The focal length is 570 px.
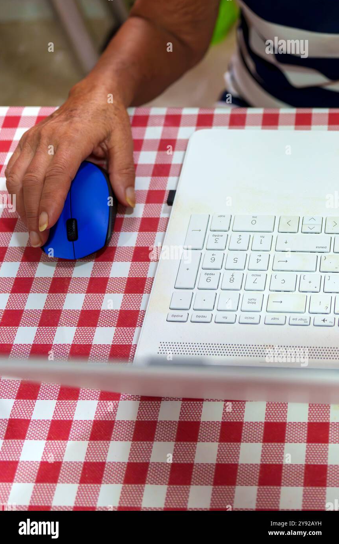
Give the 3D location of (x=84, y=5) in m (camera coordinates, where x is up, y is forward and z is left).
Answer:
(1.12, 2.37, 0.36)

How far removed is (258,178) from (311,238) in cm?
12

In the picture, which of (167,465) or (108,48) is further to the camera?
(108,48)

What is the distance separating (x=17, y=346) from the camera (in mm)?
661

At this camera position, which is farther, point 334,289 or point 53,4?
point 53,4

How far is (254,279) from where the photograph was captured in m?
0.62

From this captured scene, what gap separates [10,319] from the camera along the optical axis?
685 mm

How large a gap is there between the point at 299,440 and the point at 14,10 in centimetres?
246

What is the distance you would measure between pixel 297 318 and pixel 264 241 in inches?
4.3

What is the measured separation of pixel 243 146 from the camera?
0.75 meters

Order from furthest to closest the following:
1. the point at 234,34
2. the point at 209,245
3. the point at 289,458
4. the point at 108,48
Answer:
the point at 234,34 > the point at 108,48 > the point at 209,245 > the point at 289,458

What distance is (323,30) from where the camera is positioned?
2.97ft

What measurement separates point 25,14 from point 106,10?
37 centimetres

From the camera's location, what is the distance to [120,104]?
848mm

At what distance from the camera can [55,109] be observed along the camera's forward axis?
91cm

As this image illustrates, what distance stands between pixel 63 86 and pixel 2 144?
1499 mm

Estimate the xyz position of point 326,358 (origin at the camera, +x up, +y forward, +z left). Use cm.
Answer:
(-8, 55, -15)

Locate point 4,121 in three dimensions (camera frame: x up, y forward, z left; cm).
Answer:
(24, 92, 27)

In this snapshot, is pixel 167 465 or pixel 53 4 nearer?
pixel 167 465

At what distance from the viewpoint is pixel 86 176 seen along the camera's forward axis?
0.74 meters

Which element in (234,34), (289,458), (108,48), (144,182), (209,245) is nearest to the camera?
(289,458)

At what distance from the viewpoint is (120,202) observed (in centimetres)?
76

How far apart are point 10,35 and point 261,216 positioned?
2.20 meters
